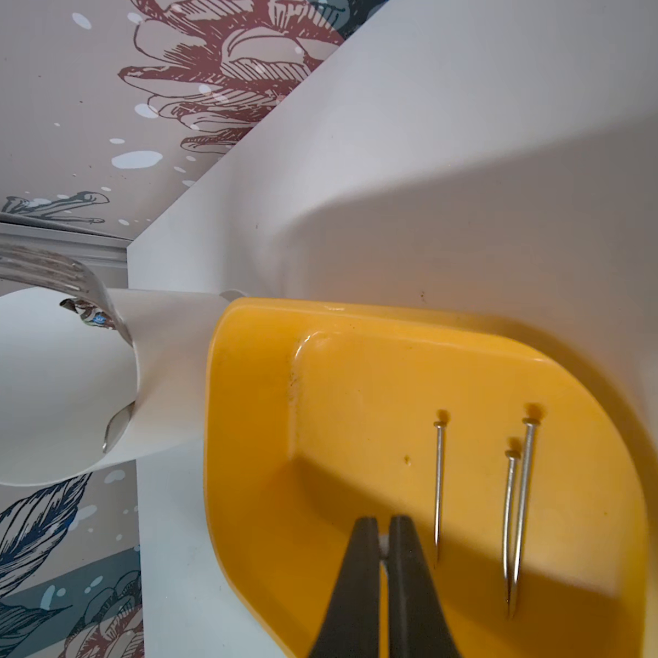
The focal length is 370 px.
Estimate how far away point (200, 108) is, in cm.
33.0
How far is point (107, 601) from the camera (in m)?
0.567
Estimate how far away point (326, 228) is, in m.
0.261
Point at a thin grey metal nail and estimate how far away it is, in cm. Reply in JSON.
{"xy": [532, 423], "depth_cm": 16.3}
